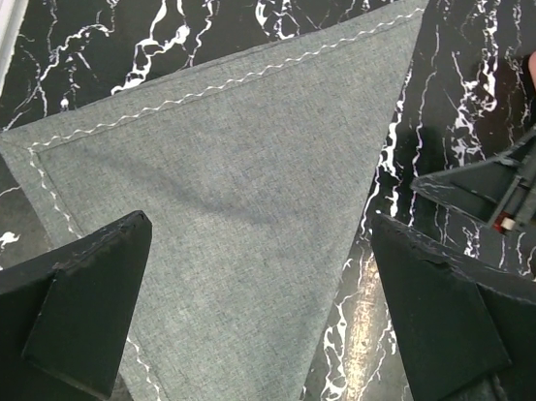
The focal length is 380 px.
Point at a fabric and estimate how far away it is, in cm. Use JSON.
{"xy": [245, 151], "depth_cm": 39.1}
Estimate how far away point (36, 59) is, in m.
0.346
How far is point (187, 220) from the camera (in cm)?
37.0
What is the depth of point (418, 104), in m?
0.453
